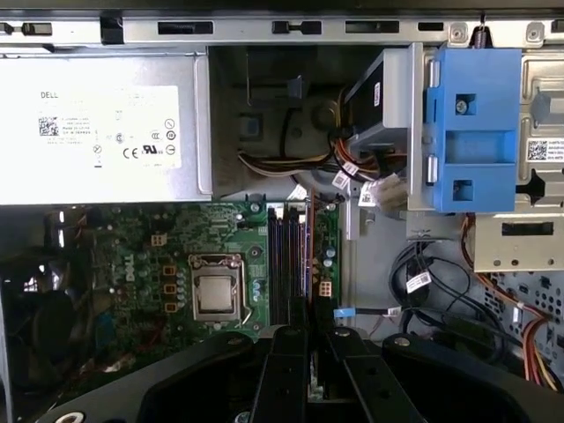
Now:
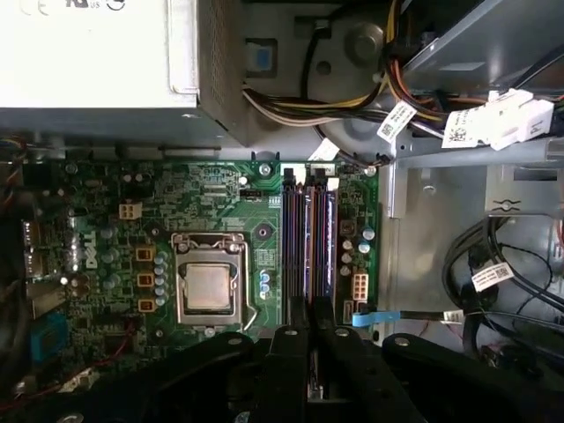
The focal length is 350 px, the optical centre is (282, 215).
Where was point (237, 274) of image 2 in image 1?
[236, 283]
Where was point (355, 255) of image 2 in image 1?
[322, 268]
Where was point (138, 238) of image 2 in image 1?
[164, 258]
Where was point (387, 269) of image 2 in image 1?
[347, 277]
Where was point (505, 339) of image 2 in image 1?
[434, 328]
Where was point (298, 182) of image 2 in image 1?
[278, 217]
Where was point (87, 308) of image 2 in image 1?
[127, 310]
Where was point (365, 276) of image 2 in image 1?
[329, 283]
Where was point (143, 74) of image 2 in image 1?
[184, 185]
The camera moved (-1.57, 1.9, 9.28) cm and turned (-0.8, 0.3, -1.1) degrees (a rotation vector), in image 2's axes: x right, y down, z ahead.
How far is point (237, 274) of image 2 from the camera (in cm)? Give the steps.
Same point in image 1: (236, 283)
Lens distortion: small
Without the rotation = (236, 283) rotated by (0.8, -0.3, 1.1) degrees = (233, 277)
Shift in x = 233 - 237 = -4 px, too small to triangulate
Estimated depth ≈ 24.4 cm
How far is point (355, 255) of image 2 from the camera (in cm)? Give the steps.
Same point in image 1: (322, 268)
Lens distortion: small
Without the rotation = (322, 268) rotated by (0.8, -0.3, 1.1) degrees = (319, 264)
Shift in x = 319 - 355 = -36 px
Pixels from centre = 319 - 282 = 37 px
Depth = (focal length × move right - pixels from centre × move ahead) / shift = (350 × (-1.57) - 37 × 9.28) / (-36) = (-549.5 - 343.36) / (-36) = -892.86 / (-36) = 24.8 cm
